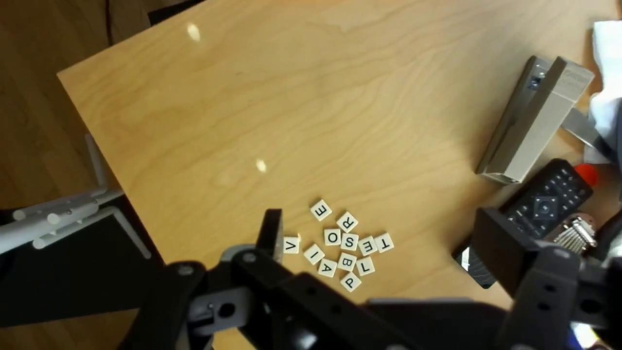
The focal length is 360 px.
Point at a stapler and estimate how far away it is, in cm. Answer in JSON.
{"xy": [534, 121], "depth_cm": 34.6}
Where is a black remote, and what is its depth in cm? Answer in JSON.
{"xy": [544, 207], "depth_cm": 38.4}
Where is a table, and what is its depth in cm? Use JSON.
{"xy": [218, 121], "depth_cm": 39.0}
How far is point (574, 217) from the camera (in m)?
0.398
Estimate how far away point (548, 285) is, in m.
0.093
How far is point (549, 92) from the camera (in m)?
0.339
